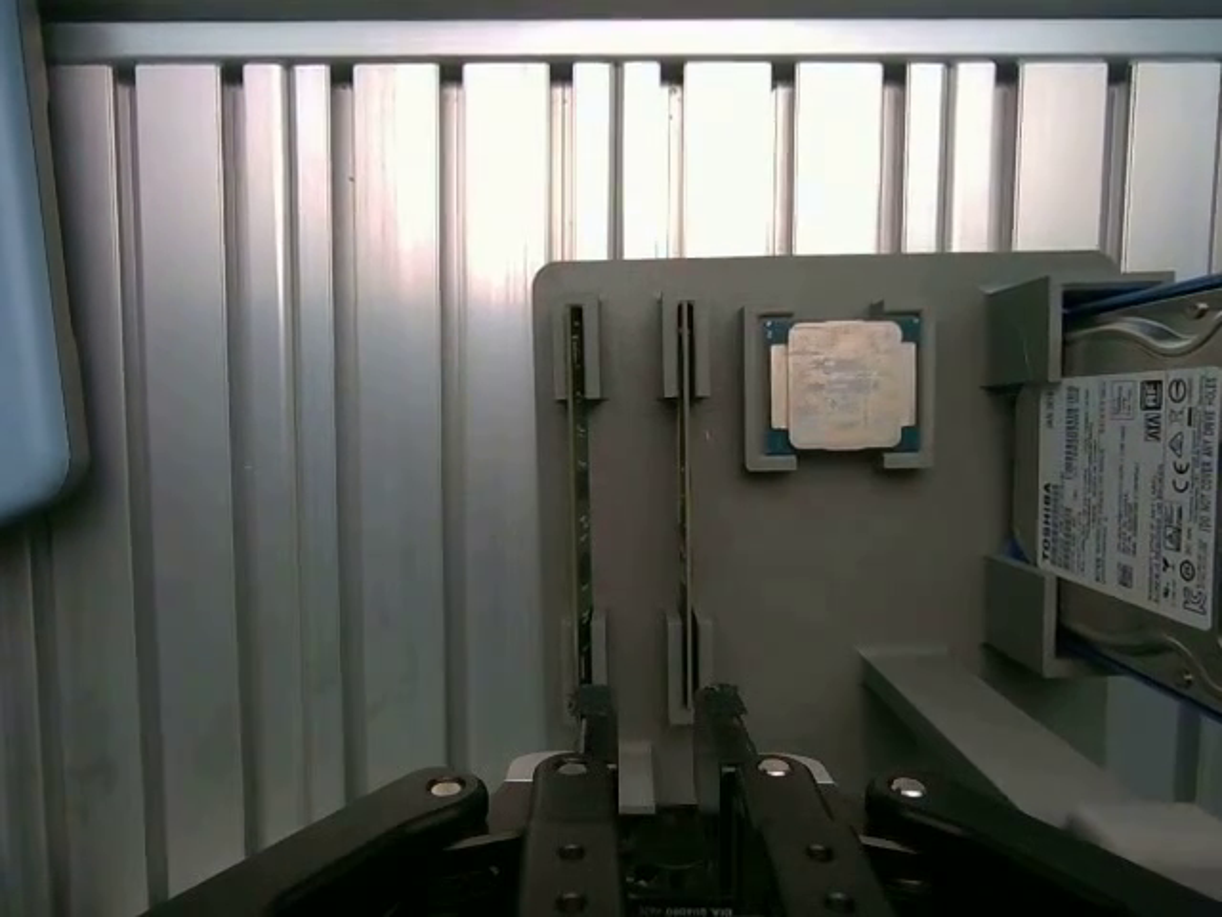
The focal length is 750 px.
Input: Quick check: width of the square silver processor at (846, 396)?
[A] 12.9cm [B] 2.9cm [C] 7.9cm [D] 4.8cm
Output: D
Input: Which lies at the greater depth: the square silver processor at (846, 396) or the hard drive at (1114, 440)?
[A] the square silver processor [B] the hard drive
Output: A
